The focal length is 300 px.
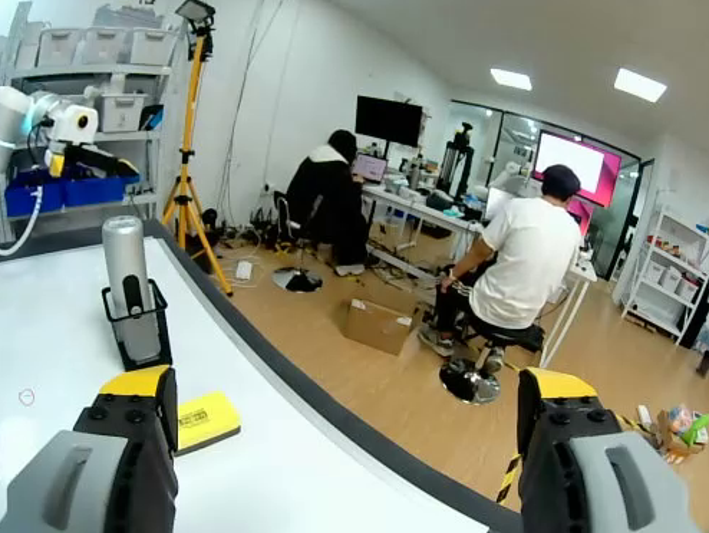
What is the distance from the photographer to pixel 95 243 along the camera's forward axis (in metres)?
0.533

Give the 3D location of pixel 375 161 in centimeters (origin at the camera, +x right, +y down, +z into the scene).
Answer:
(15.9, -78.2, 216.9)

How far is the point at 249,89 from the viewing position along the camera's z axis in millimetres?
2307

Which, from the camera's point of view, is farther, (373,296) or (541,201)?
(373,296)

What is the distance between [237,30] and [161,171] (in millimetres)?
1497

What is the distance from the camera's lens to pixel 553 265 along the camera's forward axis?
43.40 inches

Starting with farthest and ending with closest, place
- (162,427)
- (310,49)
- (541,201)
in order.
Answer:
1. (310,49)
2. (541,201)
3. (162,427)

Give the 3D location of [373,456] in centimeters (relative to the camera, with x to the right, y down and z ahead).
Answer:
(2.3, 21.7, 29.7)

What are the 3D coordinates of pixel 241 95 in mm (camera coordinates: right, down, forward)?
(-1022, -1530, 2285)

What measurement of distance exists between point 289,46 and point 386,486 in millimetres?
3261

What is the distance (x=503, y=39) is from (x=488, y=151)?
2.528 m

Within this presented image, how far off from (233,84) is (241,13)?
70.5 centimetres

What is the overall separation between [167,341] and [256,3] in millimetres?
2996

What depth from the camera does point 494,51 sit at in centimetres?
280.2

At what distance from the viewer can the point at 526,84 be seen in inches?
134.88

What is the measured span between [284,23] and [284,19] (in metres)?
0.052

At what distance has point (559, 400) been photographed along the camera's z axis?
6.6cm

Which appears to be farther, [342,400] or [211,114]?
[211,114]

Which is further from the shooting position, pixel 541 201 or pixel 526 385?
pixel 541 201

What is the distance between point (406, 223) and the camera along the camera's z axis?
3847mm

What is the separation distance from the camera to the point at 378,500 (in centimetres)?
24.2

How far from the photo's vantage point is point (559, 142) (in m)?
1.538

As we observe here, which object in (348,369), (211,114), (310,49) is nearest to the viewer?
(348,369)
